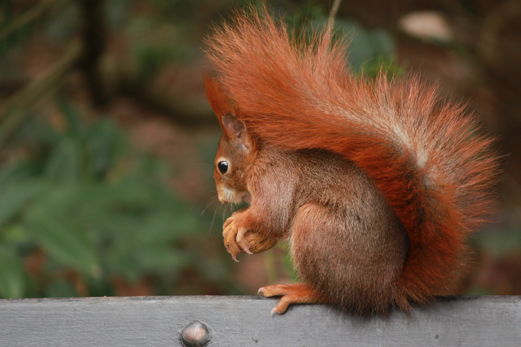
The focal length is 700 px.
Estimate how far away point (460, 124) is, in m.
0.409
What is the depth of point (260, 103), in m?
0.404
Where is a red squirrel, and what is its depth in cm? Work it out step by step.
Position in the image: (344, 169)
Edge pixels: (208, 38), (456, 280)
Span in the image = sqrt((456 - 208)^2 + (280 - 38)^2) = 347 px
Real span ≈ 20.0 cm
Depth = focal length * real span / span in the image = 700 * 20.0 / 347 = 40.3 cm
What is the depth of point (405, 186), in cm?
39.1
